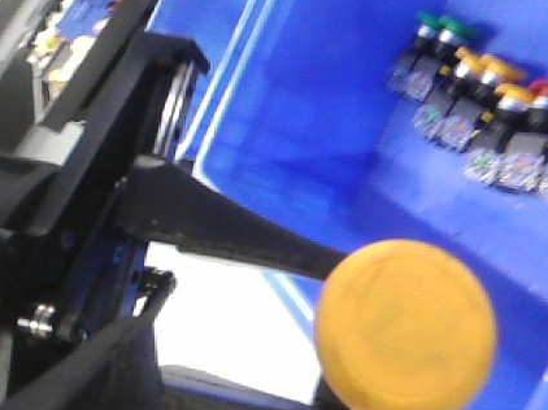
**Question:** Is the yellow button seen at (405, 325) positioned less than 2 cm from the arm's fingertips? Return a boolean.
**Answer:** True

